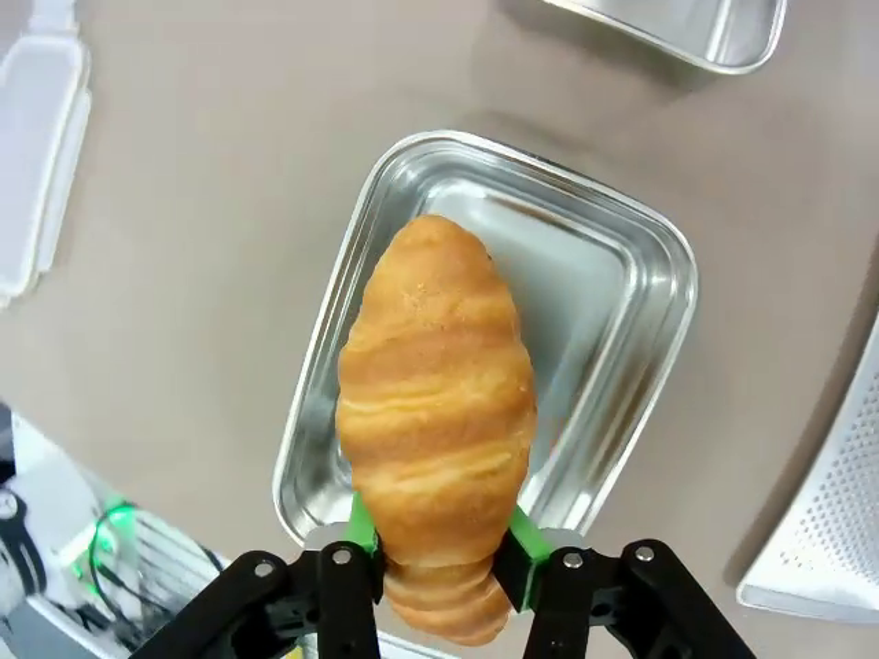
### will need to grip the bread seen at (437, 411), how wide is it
About 4.6 centimeters.

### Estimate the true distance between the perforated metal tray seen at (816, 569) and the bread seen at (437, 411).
About 30.2 centimeters.

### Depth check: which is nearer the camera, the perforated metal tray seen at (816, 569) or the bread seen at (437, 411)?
The bread.

